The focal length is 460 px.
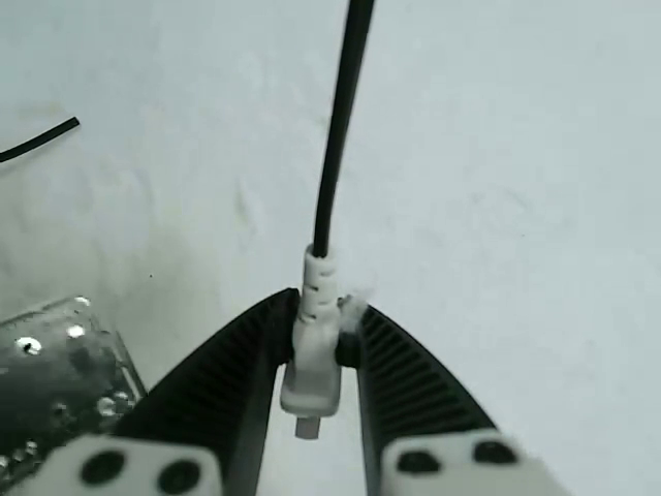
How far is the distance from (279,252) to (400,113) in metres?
0.093

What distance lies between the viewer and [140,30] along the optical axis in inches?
9.14

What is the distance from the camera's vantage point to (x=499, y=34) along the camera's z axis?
24.3cm

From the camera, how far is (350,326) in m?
0.126

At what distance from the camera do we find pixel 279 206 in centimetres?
22.5

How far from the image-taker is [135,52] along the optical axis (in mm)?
231

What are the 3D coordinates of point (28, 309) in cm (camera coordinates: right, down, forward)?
(-14.1, 2.8, 21.1)

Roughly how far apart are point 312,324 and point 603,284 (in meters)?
0.173

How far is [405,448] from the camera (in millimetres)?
77

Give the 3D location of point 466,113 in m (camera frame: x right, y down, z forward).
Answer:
(0.064, -0.068, 0.236)

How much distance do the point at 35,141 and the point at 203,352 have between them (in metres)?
0.179

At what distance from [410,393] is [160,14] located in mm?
227

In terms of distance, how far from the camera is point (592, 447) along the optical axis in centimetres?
21.8

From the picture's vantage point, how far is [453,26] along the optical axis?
0.242 meters

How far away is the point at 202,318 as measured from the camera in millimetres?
216

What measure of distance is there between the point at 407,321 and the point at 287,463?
0.275 ft

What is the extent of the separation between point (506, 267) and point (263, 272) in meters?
0.118

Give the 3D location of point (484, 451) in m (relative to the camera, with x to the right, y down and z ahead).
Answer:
(0.023, 0.033, 0.076)
